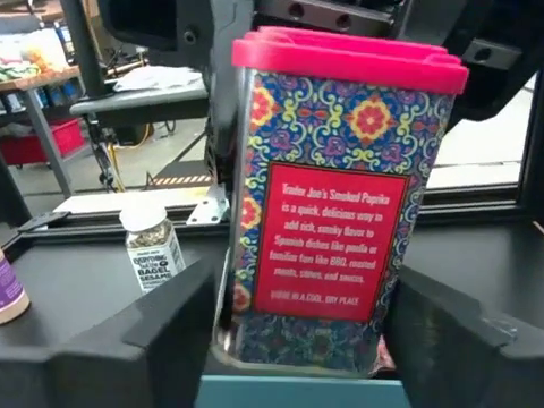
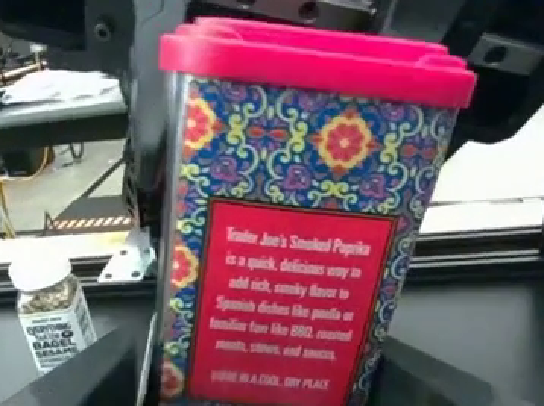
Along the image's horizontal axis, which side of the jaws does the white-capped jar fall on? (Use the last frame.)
left
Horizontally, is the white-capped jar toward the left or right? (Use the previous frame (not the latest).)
left
